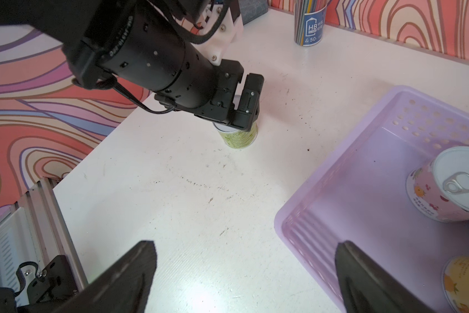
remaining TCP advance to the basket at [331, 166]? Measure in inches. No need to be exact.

Around 6 in to go.

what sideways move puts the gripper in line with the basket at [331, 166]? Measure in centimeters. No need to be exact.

Maybe 11 cm right.

